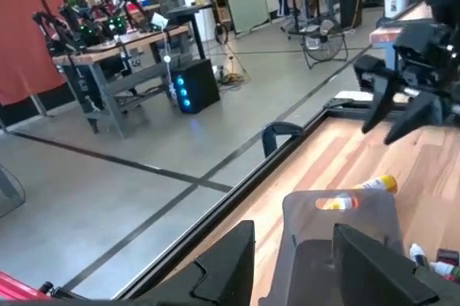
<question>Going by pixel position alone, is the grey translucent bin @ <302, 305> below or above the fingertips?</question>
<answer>below</answer>
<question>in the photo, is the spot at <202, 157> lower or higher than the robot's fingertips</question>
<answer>higher</answer>
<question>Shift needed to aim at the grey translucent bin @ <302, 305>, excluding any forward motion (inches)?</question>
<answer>1.1 inches right and 8.3 inches down</answer>
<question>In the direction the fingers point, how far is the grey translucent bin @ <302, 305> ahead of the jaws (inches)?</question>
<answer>8.3 inches</answer>
